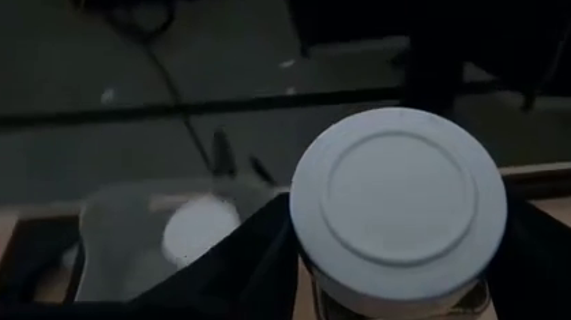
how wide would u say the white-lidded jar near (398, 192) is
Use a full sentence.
A grasp on the white-lidded jar near (398, 192) requires a jaw opening of about 43 mm.
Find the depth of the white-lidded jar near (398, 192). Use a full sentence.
In this image, the depth of the white-lidded jar near (398, 192) is roughly 90 mm.
